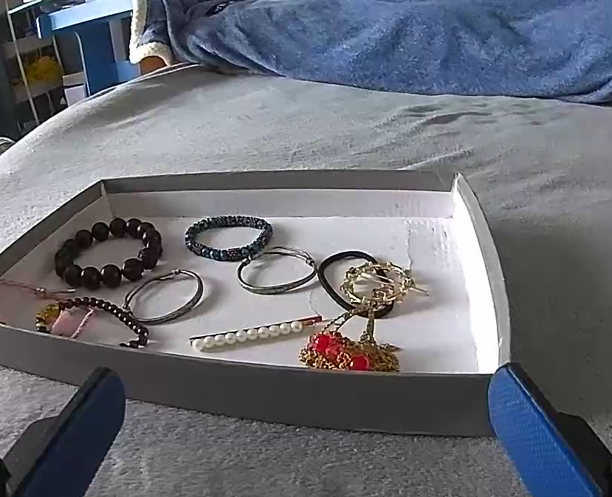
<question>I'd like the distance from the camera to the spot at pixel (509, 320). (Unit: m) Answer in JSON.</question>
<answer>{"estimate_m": 0.166}</answer>
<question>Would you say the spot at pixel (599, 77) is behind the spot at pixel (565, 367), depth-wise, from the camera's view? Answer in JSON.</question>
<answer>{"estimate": true}</answer>
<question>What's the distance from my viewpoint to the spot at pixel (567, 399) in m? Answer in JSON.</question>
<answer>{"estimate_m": 0.169}</answer>
